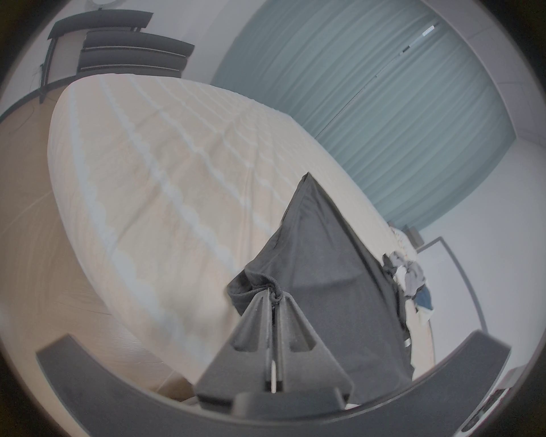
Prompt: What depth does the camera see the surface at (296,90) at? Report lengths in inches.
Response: 48.7 inches

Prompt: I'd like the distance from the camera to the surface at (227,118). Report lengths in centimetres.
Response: 32.1 centimetres

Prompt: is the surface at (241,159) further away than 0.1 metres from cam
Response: yes

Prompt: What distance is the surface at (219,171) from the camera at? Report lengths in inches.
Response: 7.9 inches

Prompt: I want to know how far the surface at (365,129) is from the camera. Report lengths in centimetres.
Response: 117.9 centimetres

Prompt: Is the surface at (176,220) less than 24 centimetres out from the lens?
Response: yes

